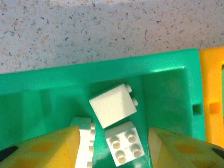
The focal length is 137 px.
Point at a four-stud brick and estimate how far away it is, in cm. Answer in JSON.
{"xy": [124, 145], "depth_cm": 13.4}
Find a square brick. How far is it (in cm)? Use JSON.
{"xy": [112, 109], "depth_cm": 13.6}
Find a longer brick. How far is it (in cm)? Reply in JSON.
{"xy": [84, 143], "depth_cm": 11.7}
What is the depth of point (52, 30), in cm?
14.0
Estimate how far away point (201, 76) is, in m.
0.076
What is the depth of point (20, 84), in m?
0.066
